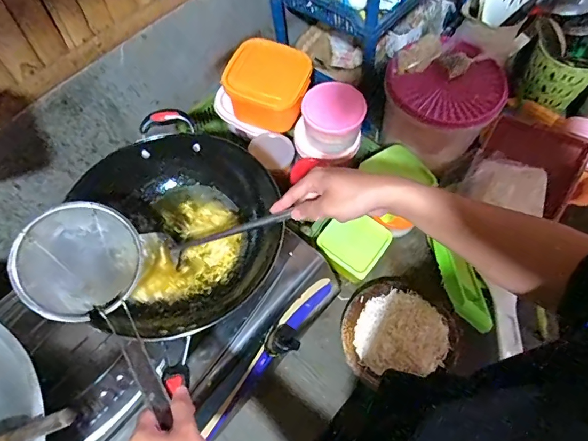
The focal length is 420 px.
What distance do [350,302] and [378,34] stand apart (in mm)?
480

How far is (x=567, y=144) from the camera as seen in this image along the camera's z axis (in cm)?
75.5

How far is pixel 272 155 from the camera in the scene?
0.781 m

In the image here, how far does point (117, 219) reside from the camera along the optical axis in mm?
566

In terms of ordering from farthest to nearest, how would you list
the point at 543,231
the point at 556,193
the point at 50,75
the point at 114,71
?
the point at 556,193 > the point at 114,71 > the point at 50,75 > the point at 543,231

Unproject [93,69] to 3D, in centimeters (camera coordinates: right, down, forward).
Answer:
(-32.1, -24.1, 66.9)

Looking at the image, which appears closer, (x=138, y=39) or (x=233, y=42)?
(x=138, y=39)

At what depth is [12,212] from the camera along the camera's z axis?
2.325 ft

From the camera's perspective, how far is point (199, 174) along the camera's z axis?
67.5 cm

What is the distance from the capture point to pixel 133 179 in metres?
0.664

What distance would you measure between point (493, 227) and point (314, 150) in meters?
0.424

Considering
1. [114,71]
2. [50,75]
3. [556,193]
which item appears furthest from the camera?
[556,193]

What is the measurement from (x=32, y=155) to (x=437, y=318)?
71.2 cm

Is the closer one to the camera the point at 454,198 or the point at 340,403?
the point at 454,198

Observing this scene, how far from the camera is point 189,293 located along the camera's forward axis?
613 millimetres

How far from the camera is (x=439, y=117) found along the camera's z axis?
71.3 cm

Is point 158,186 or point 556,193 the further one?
point 556,193

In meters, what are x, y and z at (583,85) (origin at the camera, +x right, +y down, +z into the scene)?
(0.555, -0.258, 0.803)

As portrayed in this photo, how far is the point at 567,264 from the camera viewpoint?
40.1 centimetres

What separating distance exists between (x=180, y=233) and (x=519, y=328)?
561 mm

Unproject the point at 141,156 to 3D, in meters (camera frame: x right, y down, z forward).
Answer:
(-0.241, -0.100, 0.660)

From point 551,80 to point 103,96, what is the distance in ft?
2.750

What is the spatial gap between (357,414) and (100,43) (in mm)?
705
